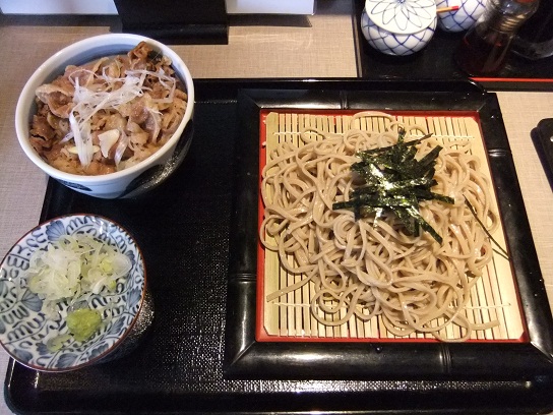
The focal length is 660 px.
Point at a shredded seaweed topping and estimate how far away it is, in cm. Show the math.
Position in the image: (395, 184)
Edge pixels: (332, 204), (435, 181)
Size in pixels = √((435 - 332)² + (204 - 181)²) = 106 px
True size ≈ 7.8 cm
Distance = focal length · true size / size in pixels = 660 · 7.8 / 106 = 48.6 cm
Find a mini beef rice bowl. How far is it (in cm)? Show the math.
Position in the image: (109, 112)
Edge pixels: (32, 144), (180, 81)
Size in pixels = √((180 - 32)² + (144 - 81)²) = 161 px
True size ≈ 11.7 cm
Distance = focal length · true size / size in pixels = 660 · 11.7 / 161 = 48.0 cm
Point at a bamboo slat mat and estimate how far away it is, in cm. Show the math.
Position in the image: (297, 301)
Edge pixels: (266, 153), (516, 299)
Size in pixels = √((516 - 266)² + (299 - 153)²) = 290 px
True size ≈ 21.1 cm
Distance = focal length · true size / size in pixels = 660 · 21.1 / 290 = 48.0 cm
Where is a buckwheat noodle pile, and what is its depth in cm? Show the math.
Position in the image: (378, 244)
Edge pixels: (262, 179), (496, 321)
Size in pixels = √((496 - 262)² + (321 - 179)²) = 274 px
True size ≈ 20.5 cm
Distance = focal length · true size / size in pixels = 660 · 20.5 / 274 = 49.4 cm
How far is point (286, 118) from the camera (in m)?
0.55
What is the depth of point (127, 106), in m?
0.48
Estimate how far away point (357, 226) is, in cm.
49.2
